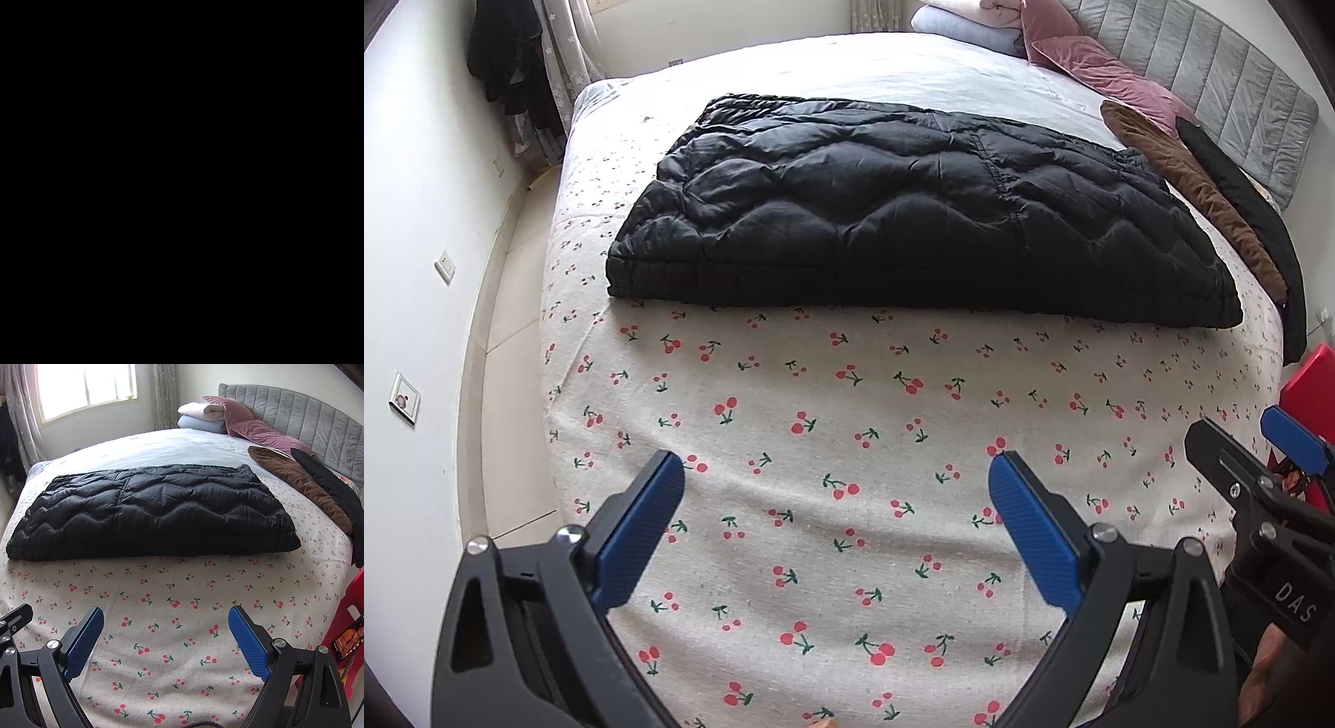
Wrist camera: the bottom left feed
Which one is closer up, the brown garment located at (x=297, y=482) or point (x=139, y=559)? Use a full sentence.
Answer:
Weighing the brown garment located at (x=297, y=482) against point (x=139, y=559) for camera distance, the nearer is point (x=139, y=559).
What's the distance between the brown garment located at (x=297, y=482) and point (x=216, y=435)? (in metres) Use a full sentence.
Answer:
Taking depth into account, the brown garment located at (x=297, y=482) and point (x=216, y=435) are 1.00 m apart.
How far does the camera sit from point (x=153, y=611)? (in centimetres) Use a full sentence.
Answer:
Point (x=153, y=611) has a depth from the camera of 21 cm.
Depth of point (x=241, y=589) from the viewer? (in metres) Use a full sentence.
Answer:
Point (x=241, y=589) appears at a camera distance of 0.23 m.
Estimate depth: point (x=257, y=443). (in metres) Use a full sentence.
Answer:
The distance between the lens and point (x=257, y=443) is 1.11 m.
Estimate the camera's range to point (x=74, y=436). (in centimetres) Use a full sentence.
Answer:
Looking through the camera, point (x=74, y=436) is about 157 cm away.
